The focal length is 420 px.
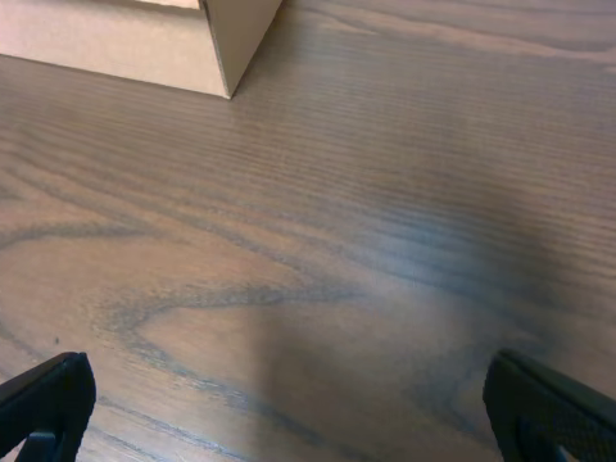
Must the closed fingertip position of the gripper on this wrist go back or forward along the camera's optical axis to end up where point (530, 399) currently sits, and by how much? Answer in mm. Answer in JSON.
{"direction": "back", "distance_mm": 17}

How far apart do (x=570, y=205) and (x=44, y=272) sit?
0.878ft

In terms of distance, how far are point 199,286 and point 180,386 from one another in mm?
46

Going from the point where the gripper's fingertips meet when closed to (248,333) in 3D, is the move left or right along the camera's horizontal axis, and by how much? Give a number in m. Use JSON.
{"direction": "left", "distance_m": 0.022}

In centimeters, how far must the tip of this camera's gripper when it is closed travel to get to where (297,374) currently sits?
8.8

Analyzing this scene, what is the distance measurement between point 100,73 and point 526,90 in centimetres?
27.1

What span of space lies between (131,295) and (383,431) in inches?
5.04

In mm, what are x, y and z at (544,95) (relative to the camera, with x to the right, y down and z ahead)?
(140, -80, 252)

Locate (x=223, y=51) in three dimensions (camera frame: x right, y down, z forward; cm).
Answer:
(-4.7, -10.0, 23.0)

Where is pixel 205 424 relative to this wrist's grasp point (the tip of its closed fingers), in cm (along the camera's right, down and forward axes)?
(-3.7, 4.5, 7.4)

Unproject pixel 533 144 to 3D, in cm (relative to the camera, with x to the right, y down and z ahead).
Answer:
(12.4, -4.8, 23.5)

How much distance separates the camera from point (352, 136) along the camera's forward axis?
240mm

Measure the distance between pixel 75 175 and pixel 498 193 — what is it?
0.762ft

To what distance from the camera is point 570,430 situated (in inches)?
2.66

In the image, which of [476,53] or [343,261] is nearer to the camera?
[343,261]

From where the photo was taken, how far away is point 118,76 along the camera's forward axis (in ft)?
0.879

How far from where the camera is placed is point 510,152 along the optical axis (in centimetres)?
23.3

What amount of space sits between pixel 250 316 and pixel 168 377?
4.4 cm

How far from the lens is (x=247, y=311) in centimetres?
19.2

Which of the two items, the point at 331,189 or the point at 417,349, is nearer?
the point at 417,349

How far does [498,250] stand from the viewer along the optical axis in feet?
0.672

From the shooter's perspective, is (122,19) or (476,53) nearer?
(122,19)

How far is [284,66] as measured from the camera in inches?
10.58

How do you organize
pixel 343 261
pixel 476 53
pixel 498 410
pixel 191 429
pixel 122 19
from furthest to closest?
pixel 476 53 > pixel 122 19 > pixel 343 261 > pixel 191 429 > pixel 498 410

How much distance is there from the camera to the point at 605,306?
0.191 meters

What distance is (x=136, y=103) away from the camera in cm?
25.6

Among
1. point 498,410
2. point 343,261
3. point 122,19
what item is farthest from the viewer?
point 122,19
